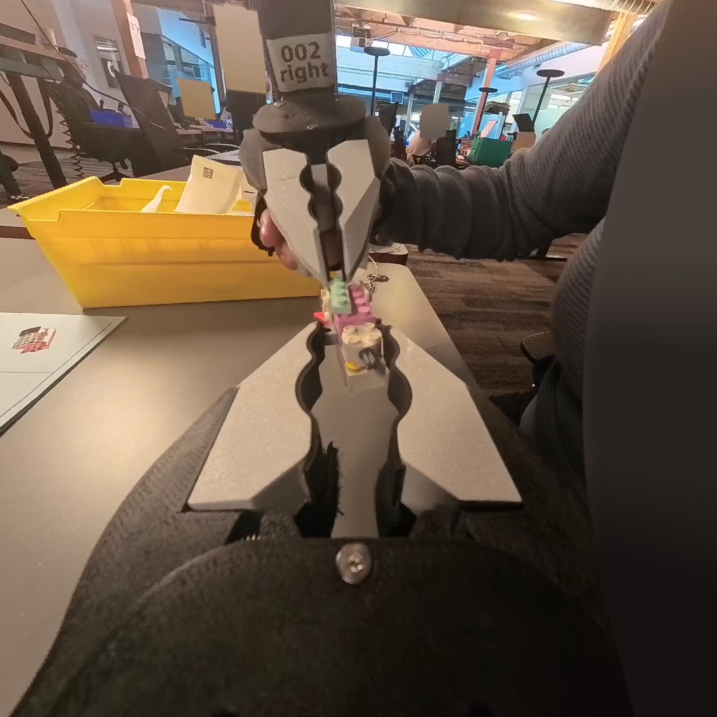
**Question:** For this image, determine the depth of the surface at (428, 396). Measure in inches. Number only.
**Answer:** 3.6

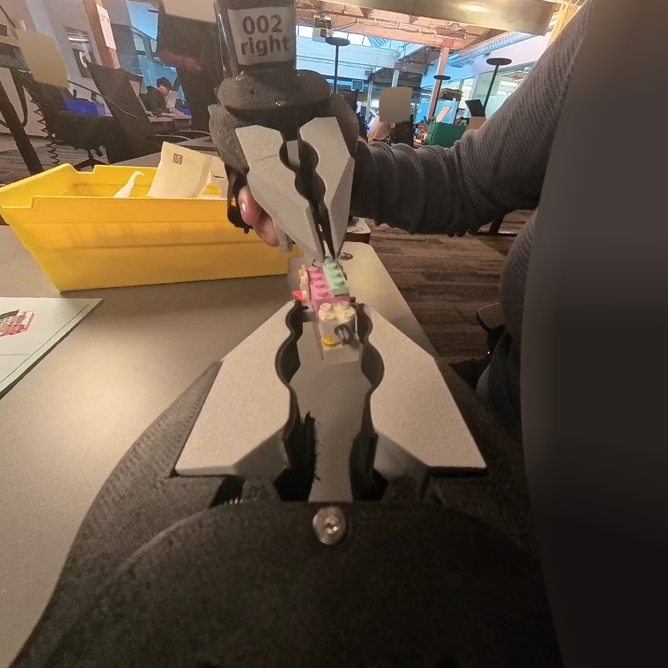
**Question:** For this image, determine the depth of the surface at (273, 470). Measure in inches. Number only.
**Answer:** 2.7

